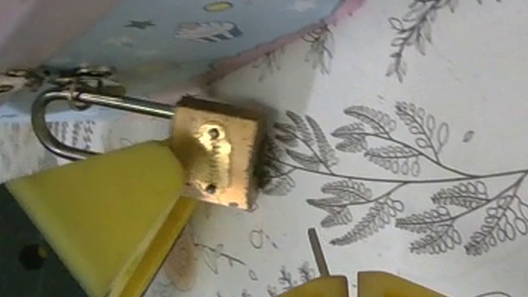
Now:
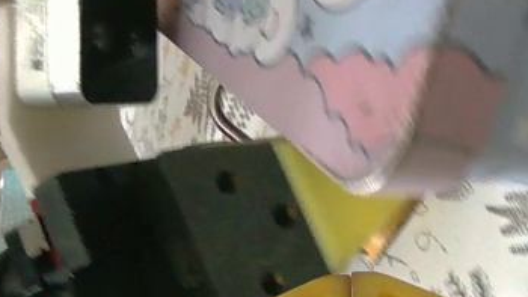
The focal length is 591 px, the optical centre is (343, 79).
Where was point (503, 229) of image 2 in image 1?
[323, 221]
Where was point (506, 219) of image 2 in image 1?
[324, 211]
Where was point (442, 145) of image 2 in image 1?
moved
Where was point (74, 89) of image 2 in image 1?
out of view
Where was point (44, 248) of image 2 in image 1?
out of view
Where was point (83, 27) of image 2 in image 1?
out of view
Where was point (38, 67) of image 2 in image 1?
out of view
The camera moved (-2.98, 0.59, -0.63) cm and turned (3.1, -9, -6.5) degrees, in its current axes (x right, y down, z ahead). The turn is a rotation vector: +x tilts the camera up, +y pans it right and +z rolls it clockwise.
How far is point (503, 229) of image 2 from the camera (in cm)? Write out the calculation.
Same point in image 1: (323, 221)
Lens distortion: small
Without the rotation = (323, 221) rotated by (-3.1, 9, 6.5) degrees = (398, 258)
Disparity in x = 398 - 503 = -105 px
Pixels from centre = 398 - 343 = 55 px
Depth = (focal length * move right - pixels from centre * move ahead) / disparity = (591 * (-2.98) - 55 * (-0.63)) / (-105) = (-1761.18 - (-34.65)) / (-105) = -1726.53 / (-105) = 16.4 cm
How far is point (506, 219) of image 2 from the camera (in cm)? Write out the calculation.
Same point in image 1: (324, 211)
Lens distortion: small
Without the rotation = (324, 211) rotated by (-3.1, 9, 6.5) degrees = (400, 248)
Disparity in x = 400 - 506 = -106 px
Pixels from centre = 400 - 343 = 57 px
Depth = (focal length * move right - pixels from centre * move ahead) / disparity = (591 * (-2.98) - 57 * (-0.63)) / (-106) = (-1761.18 - (-35.91)) / (-106) = -1725.27 / (-106) = 16.3 cm
